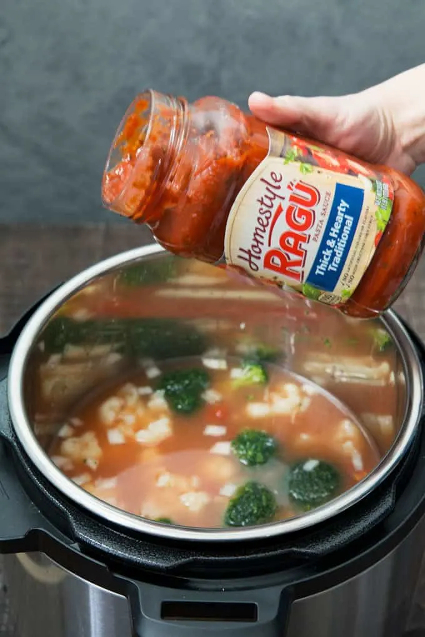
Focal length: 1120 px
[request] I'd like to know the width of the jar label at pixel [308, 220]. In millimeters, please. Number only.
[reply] 92
